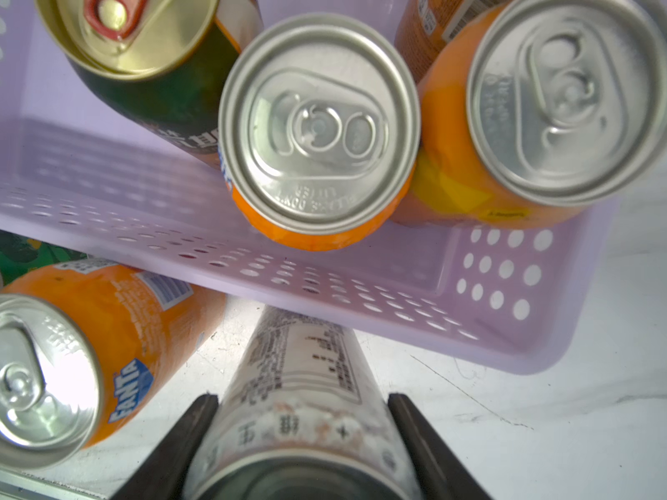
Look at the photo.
**Question:** please estimate depth for the orange can @ <43, 368>
A rough figure will do.
**Answer:** 80mm

**Question:** depth of the tabletop @ <520, 432>
A rough figure will do.
**Answer:** 213mm

**Question:** Figure out whether the spot at pixel <527, 288> or the spot at pixel <500, 427> is nearer the camera.
**Answer:** the spot at pixel <527, 288>

**Question:** I'd like the distance from the camera to the spot at pixel <346, 322>. A rough figure will do.
**Answer:** 114mm

**Question:** Is the spot at pixel <504, 433> out past 300mm from the camera?
**Answer:** no

**Question:** How far away from the viewer does the spot at pixel <21, 96> sit? A rough figure will do.
**Answer:** 169mm

**Question:** Camera distance of the spot at pixel <19, 265>? A rough figure will do.
**Answer:** 132mm

**Question:** What's the distance from my viewpoint to the spot at pixel <137, 418>? A rough figure will do.
**Answer:** 196mm

